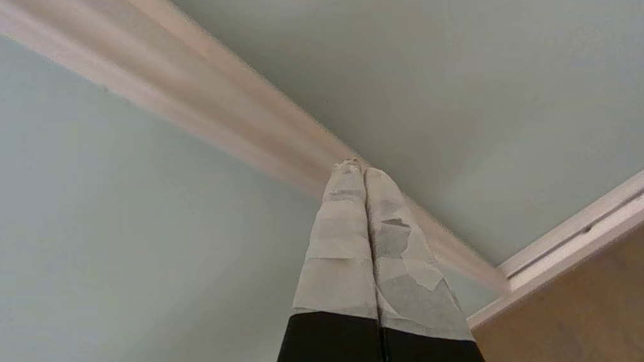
**What depth does the camera see the point at (619, 316) at?**
~660 mm

**What depth does the camera see the point at (600, 247) at?**
~662 mm

**What depth does the camera see the point at (533, 307) at?**
~718 mm

**What depth does the camera see the point at (598, 239) at?**
~632 mm

**What depth does the camera see the point at (551, 257) at?**
~643 mm

**What depth does the camera see the point at (556, 316) at?**
~699 mm

**How far off is the point at (639, 238) from whoever took this picture?**
~685 mm

